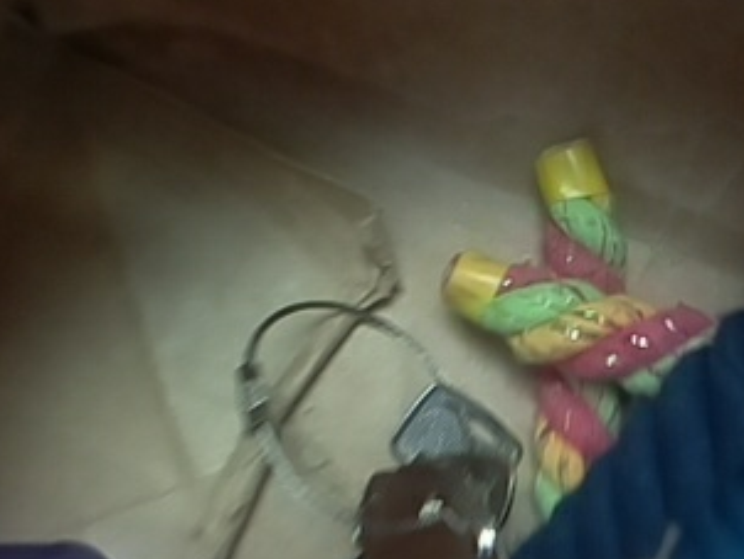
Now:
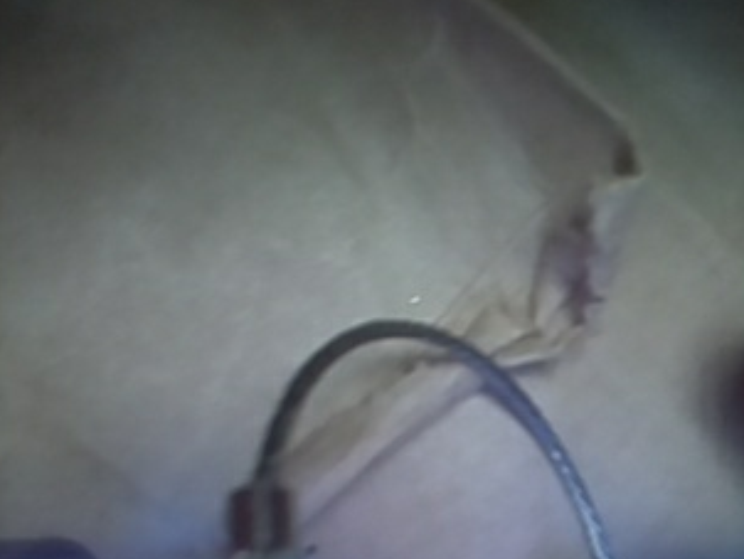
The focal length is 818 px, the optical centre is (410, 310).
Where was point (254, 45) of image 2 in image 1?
[222, 211]
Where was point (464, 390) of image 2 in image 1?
[350, 323]
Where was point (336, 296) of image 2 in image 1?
[286, 303]
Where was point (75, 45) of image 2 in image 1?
[151, 237]
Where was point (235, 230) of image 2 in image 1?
[237, 290]
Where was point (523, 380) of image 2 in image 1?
[378, 312]
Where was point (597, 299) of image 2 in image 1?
[401, 266]
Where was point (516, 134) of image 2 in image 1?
[342, 207]
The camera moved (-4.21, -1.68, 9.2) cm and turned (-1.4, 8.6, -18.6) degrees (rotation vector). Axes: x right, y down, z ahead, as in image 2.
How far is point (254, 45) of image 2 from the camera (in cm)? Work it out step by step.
Match in image 1: (222, 211)
Lens distortion: small
With the camera's turn undone = (222, 211) rotated by (1.4, -8.6, 18.6) degrees = (136, 108)
Parallax in x = 136 − 254 = -118 px
Pixels from centre = 136 − 410 = -274 px
Depth = (focal length × move right − pixels from centre × move ahead) ÷ parallax = (818 × (-4.21) − (-274) × 9.2) ÷ (-118) = (-3443.78 − (-2520.8)) ÷ (-118) = -922.98 ÷ (-118) = 7.8 cm
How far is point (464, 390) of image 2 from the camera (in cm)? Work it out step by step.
Match in image 1: (350, 323)
Lens distortion: small
With the camera's turn undone = (350, 323) rotated by (1.4, -8.6, 18.6) degrees = (229, 263)
Parallax in x = 229 − 464 = -235 px
Pixels from centre = 229 − 410 = -181 px
Depth = (focal length × move right − pixels from centre × move ahead) ÷ parallax = (818 × (-4.21) − (-181) × 9.2) ÷ (-235) = (-3443.78 − (-1665.2)) ÷ (-235) = -1778.58 ÷ (-235) = 7.6 cm
